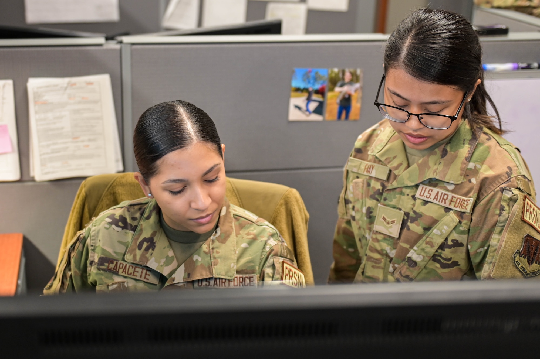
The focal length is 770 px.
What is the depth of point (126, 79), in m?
1.895
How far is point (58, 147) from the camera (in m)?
1.879
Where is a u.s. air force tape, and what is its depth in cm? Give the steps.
Location: (227, 282)
Opposite edges: (193, 284), (256, 280)
Size in the image = √((256 - 193)² + (284 - 280)²) = 63 px
True size ≈ 12.5 cm
Distance from the camera = focal length · true size / size in the image = 770 · 12.5 / 63 = 152.8 cm
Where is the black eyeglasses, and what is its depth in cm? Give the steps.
Location: (422, 117)
Opposite edges: (374, 104), (454, 120)
Size in the image = √((454 - 374)² + (120 - 104)²) = 82 px
True size ≈ 15.5 cm
Distance from the camera = focal length · true size / size in the image = 770 · 15.5 / 82 = 145.5 cm
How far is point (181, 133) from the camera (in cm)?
147.8
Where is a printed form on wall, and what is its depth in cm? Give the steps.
Location: (73, 127)
Opposite edges: (66, 78), (79, 176)
Size in the image = √((79 - 66)² + (176 - 78)²) = 99 px
True size ≈ 24.2 cm
Distance from the camera = focal length · true size / size in the image = 770 · 24.2 / 99 = 188.2 cm
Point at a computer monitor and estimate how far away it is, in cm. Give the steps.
Location: (228, 30)
Opposite edges: (134, 35), (280, 27)
Size in the image = √((280 - 134)² + (35 - 27)²) = 146 px
True size ≈ 39.4 cm
Distance from the camera = focal length · true size / size in the image = 770 · 39.4 / 146 = 207.8 cm
